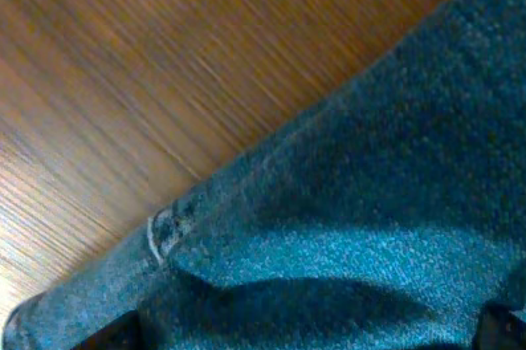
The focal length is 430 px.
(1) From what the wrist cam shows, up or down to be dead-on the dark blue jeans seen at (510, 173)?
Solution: Up
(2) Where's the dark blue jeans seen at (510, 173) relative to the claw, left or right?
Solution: Right
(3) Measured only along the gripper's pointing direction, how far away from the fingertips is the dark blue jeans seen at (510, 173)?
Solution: 2.0cm
